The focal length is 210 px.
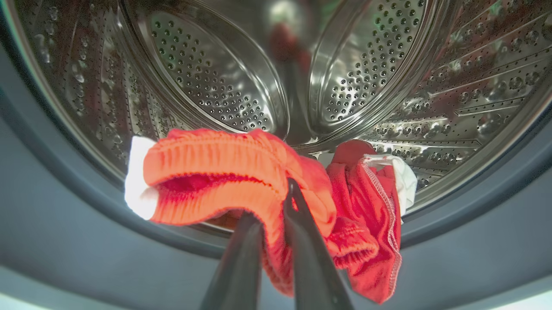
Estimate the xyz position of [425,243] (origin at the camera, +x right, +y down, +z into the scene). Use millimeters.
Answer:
(120, 75, 164)

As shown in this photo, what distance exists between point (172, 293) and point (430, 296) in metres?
0.189

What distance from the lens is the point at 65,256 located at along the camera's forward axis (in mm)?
110

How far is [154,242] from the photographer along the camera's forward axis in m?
0.167

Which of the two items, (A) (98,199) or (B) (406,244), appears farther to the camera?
(B) (406,244)

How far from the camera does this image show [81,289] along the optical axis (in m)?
0.111

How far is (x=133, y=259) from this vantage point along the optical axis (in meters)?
0.147

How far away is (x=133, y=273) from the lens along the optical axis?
14.1 centimetres

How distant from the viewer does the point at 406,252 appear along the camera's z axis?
0.171 meters

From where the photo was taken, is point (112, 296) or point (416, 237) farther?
point (416, 237)

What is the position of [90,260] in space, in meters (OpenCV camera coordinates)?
(-0.114, 0.068, 0.122)

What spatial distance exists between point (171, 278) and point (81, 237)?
0.230ft

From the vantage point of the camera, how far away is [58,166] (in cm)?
11.6

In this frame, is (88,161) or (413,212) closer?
(88,161)

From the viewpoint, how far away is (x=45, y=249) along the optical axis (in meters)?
0.101

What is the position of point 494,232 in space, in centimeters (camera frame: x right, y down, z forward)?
(14.1, 5.3, 12.7)

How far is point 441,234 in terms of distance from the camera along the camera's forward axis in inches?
6.17

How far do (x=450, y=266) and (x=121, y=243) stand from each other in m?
0.236

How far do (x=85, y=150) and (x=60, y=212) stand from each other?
44 mm

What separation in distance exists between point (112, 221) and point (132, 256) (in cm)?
2.9
